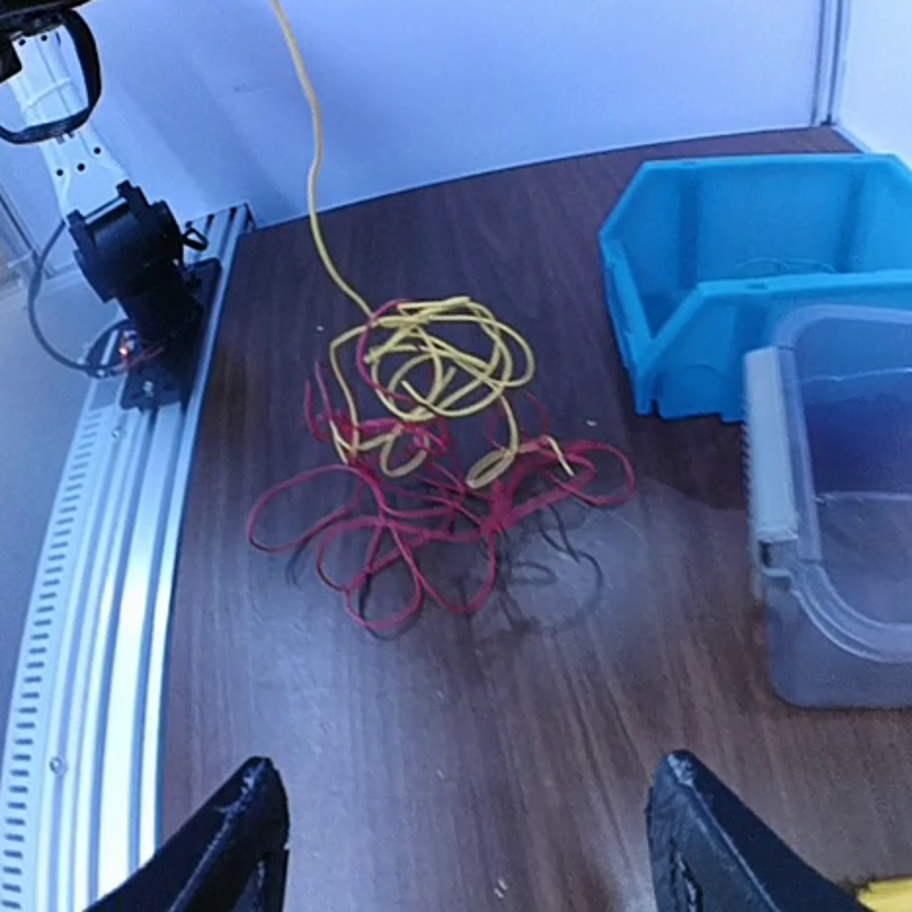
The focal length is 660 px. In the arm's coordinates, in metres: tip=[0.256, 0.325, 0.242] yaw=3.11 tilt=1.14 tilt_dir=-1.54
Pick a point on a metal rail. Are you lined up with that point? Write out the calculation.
Metal rail: pixel (96, 620)
Where the gripper would land if lowered straight down: (540, 878)
Offset right in the picture ≈ -0.284 m
Offset up in the picture ≈ 0.150 m
Picture right, in the arm's axes = (cos(yaw), sin(yaw)) = (cos(3.11), sin(3.11)) = (-1.000, 0.032)
Picture up, in the arm's axes = (-sin(yaw), cos(yaw)) = (-0.032, -1.000)
Move = offset right · picture right + offset up · picture up = -0.284 · (-1.000, 0.032) + 0.150 · (-0.032, -1.000) = (0.279, -0.159) m
Target = tip + move = (0.256, 0.325) + (0.279, -0.159) = (0.535, 0.166) m
Length of the move = √(0.279² + (-0.159)²) = 0.321 m
Lined up (within 0.02 m)? 0.321 ≥ 0.02, so no
